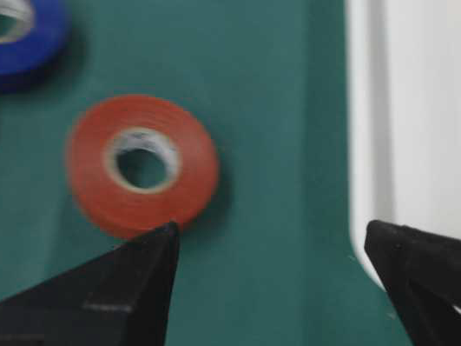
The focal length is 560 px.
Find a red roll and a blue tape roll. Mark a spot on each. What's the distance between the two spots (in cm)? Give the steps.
Red roll: pixel (124, 123), depth ≈ 28.5 cm
Blue tape roll: pixel (6, 64), depth ≈ 28.7 cm
Offset across the image ≈ 6.7 cm
Depth offset = 28.7 − 28.5 = 0.2 cm
Straight-line distance = √(offset across the image² + depth offset²) = √(6.7² + 0.2²) = 6.7 cm
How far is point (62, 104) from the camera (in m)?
0.306
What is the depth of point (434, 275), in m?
0.123
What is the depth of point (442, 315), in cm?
13.5
